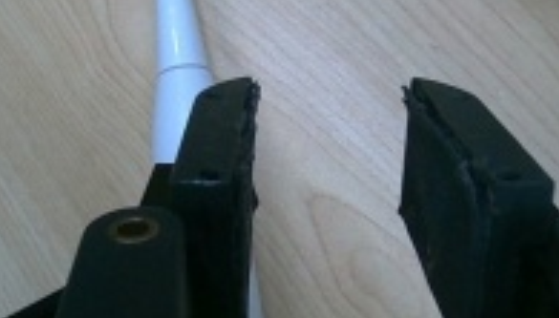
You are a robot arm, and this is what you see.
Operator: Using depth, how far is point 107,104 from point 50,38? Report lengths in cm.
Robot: 3.3
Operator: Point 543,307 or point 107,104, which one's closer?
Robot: point 543,307
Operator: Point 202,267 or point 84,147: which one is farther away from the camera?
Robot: point 84,147
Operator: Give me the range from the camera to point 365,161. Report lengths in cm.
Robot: 18.5
